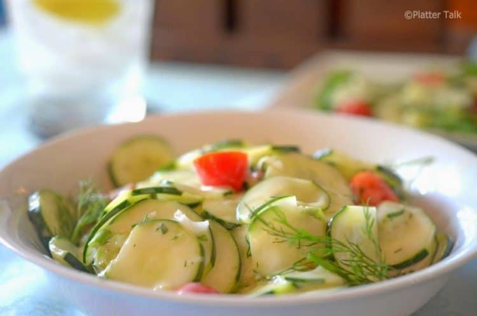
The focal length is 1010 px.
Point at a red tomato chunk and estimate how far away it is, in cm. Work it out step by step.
Location: (222, 169)
Edge pixels: (195, 168), (247, 170)
Size in the image = √((247 - 195)² + (170 - 168)²) = 52 px
True size ≈ 2.5 cm
Distance = focal length · true size / size in the image = 1010 · 2.5 / 52 = 48.6 cm
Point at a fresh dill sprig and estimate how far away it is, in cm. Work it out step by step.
Location: (328, 250)
Edge pixels: (255, 219), (387, 272)
Size in the image = √((387 - 255)² + (272 - 219)²) = 142 px
True size ≈ 6.0 cm
Distance = focal length · true size / size in the image = 1010 · 6.0 / 142 = 42.7 cm
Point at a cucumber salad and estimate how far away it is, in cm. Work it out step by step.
Location: (238, 221)
Edge pixels: (28, 212), (448, 237)
Size in the image = √((448 - 28)² + (237 - 212)²) = 421 px
True size ≈ 18.8 cm
Distance = focal length · true size / size in the image = 1010 · 18.8 / 421 = 45.1 cm
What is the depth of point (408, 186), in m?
0.541
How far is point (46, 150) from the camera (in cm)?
53.8
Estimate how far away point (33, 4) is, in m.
0.722
